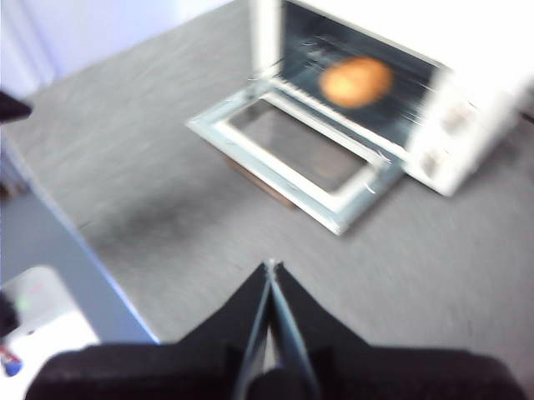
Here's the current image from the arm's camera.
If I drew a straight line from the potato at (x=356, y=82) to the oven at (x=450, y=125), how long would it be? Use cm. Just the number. 13.8
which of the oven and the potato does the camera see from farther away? potato
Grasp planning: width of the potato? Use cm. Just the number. 6.8
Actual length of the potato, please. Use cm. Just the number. 9.5
